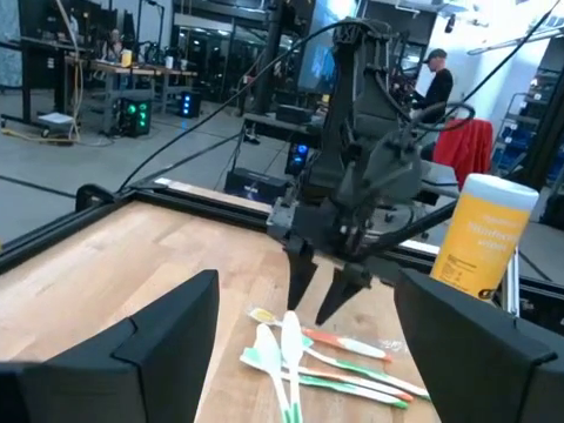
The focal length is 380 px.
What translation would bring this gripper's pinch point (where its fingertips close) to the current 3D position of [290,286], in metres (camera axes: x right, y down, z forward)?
(0.004, 0.076, 0.380)

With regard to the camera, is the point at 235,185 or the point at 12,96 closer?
the point at 235,185

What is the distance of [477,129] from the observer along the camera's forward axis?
10.184 ft

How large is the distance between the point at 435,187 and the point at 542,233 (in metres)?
4.113

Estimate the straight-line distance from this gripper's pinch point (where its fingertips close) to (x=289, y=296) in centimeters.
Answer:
39.0

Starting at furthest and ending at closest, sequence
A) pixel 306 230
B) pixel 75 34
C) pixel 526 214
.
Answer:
pixel 75 34, pixel 526 214, pixel 306 230

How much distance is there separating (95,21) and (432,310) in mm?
5351

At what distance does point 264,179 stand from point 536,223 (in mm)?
3615

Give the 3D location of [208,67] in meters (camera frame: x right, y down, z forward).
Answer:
(-1.072, -2.096, 5.518)

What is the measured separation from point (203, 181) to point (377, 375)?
344.4 cm

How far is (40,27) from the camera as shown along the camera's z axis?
13.248 ft

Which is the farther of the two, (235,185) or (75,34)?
(75,34)

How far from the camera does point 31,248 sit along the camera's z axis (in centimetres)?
51.2

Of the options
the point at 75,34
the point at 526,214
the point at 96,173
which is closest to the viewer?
the point at 526,214

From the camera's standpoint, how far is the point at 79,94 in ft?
14.208

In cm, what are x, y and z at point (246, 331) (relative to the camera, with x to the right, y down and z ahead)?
(-4.5, 14.9, 46.9)

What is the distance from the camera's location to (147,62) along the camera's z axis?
5.067m

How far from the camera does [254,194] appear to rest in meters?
3.359

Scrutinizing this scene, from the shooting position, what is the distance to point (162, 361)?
0.066 metres

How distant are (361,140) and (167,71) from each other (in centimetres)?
520.7

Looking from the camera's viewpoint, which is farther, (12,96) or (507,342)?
(12,96)

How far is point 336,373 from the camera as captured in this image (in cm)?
43.2

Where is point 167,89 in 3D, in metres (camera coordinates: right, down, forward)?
(-1.658, -1.758, 5.453)

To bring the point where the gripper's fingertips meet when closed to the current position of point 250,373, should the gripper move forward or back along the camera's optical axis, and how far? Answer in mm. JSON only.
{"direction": "forward", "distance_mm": 297}

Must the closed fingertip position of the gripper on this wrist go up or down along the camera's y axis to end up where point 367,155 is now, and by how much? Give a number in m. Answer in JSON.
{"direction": "up", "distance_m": 0.081}

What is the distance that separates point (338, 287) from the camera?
0.447 metres

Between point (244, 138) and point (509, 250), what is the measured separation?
43.14 inches
